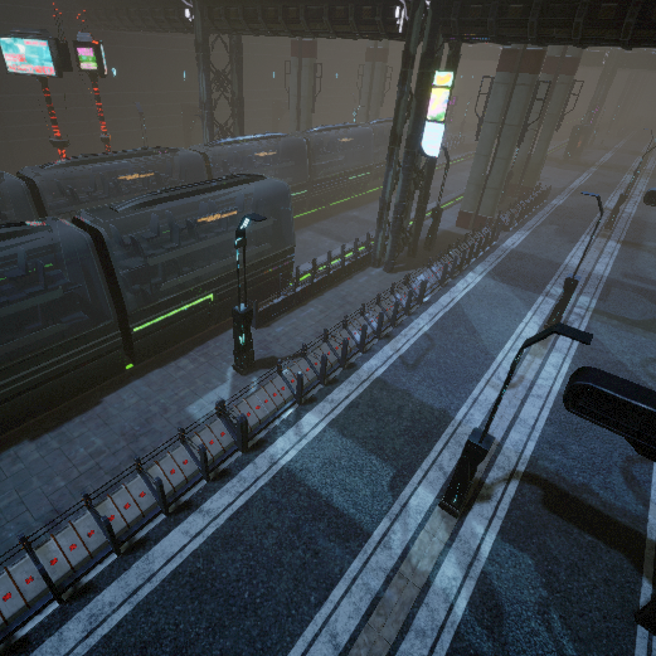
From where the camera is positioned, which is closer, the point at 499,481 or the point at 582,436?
the point at 499,481

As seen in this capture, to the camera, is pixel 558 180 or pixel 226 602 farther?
pixel 558 180

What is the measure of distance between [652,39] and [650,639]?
616 inches

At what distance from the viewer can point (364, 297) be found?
18772mm

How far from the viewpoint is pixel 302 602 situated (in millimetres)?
8362

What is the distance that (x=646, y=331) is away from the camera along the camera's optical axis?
60.3 feet

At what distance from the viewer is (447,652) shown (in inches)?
314

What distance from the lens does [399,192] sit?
741 inches

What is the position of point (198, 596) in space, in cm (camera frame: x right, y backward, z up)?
(-265, -823, -541)

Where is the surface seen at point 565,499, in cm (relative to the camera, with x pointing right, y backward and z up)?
(613, -1101, -442)

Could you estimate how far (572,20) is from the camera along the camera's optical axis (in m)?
12.9

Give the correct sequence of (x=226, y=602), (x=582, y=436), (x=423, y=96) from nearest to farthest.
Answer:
1. (x=226, y=602)
2. (x=582, y=436)
3. (x=423, y=96)

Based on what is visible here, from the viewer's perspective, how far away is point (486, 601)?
8.79m

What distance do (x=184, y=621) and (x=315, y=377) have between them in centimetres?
734

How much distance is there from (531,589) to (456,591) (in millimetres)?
1653

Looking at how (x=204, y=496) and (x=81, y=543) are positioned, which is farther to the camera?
(x=204, y=496)

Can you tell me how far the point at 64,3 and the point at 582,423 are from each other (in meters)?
38.7

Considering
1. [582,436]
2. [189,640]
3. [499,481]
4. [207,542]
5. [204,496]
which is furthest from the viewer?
[582,436]

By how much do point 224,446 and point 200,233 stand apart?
769 centimetres

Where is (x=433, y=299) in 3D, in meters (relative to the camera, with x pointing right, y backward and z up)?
(4.91, -19.23, 1.40)

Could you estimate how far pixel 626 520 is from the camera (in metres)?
10.7

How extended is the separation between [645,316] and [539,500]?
1357cm

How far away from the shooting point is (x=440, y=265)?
20941 mm
